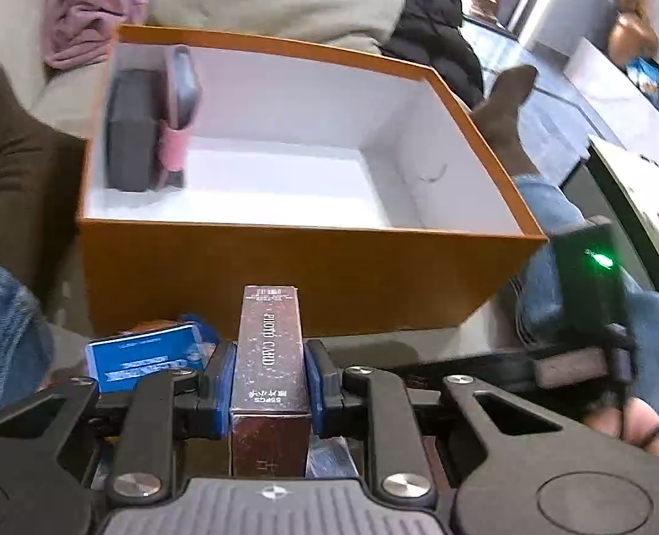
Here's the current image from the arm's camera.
what's the gap in depth from the point at (394, 253) to the point at (540, 155)
Use metres. Leave out the unit.
1.421
For this image, determine the depth of the point at (297, 132). Use metres. Leave out the unit.
0.438
At what distance from the camera does the point at (251, 22) appear, in metres? Leave out the unit.
0.498
Tell me which of the point at (420, 325) and the point at (548, 99) is more distant from the lens.
point at (548, 99)
So is the point at (102, 58) further from the camera than 0.3 m, would you say?
yes
